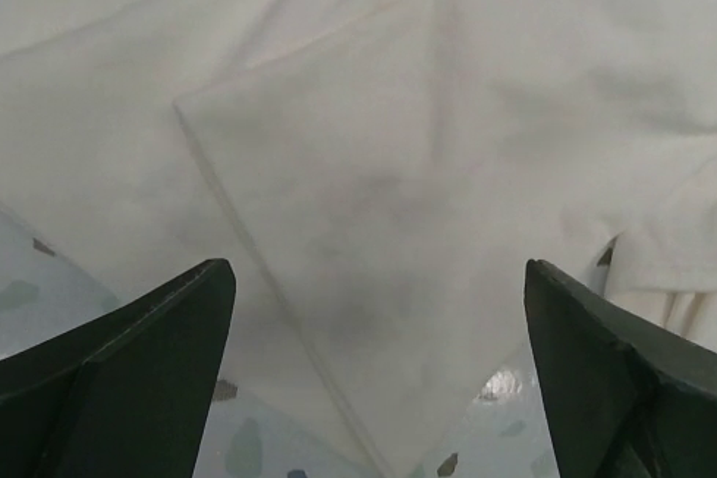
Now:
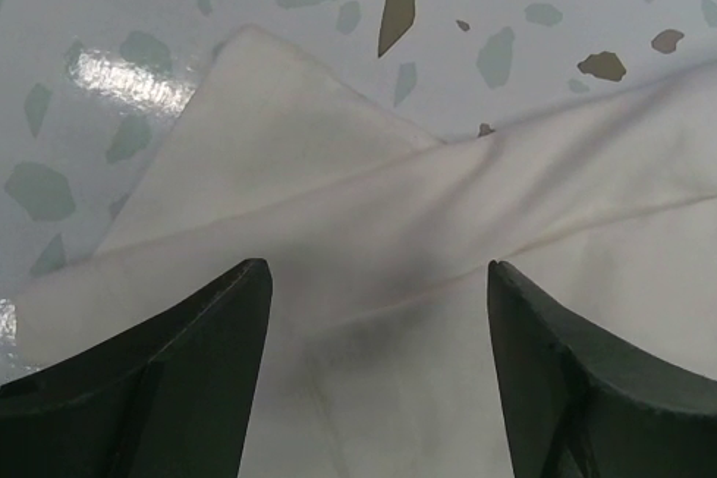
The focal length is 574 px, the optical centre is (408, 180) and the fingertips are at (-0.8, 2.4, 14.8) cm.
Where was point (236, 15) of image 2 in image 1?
out of view
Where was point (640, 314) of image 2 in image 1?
[493, 52]
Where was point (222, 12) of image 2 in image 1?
out of view
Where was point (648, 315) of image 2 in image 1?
[501, 52]
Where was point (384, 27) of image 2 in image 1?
out of view
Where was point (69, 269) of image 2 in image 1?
out of view
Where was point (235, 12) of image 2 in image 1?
out of view
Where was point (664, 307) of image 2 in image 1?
[514, 42]
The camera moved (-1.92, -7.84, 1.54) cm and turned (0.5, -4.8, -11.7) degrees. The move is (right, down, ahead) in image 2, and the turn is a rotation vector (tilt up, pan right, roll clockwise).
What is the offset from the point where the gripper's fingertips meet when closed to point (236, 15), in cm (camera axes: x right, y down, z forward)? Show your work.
In image 1: out of view, so can't triangulate
Depth ≈ 18.0 cm
Right of the camera = (x − centre x) × depth ÷ focal length = (236 − 408) × 18.0 ÷ 574 = -5.4 cm
Down from the camera = (y − centre y) × depth ÷ focal length = (15 − 180) × 18.0 ÷ 574 = -5.2 cm
From the fingertips = (right, down, depth) − fingertips = (-5.4, -5.2, 18.0) − (-0.8, 2.4, 14.8) = (-4.6, -7.6, 3.2) cm
Between the fingers? no
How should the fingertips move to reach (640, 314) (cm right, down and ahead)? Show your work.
In image 1: (493, 52)
Lens distortion: small
Without the rotation = (493, 52) rotated by (-0.5, 4.8, 11.7) degrees = (567, 80)
Parallax in y = 80 − 314 = -234 px
Pixels from centre = 80 − 180 = -100 px
Depth = (focal length × move down − pixels from centre × move ahead) ÷ parallax = (574 × (-7.84) − (-100) × 1.54) ÷ (-234) = (-4500.16 − (-154)) ÷ (-234) = -4346.16 ÷ (-234) = 18.6 cm
Right of the camera = (x − centre x) × depth ÷ focal length = (640 − 408) × 18.6 ÷ 574 = 7.5 cm
Down from the camera = (y − centre y) × depth ÷ focal length = (314 − 180) × 18.6 ÷ 574 = 4.3 cm
From the fingertips = (right, down, depth) − fingertips = (7.5, 4.3, 18.6) − (-0.8, 2.4, 14.8) = (8.3, 1.9, 3.8) cm
Between the fingers? no
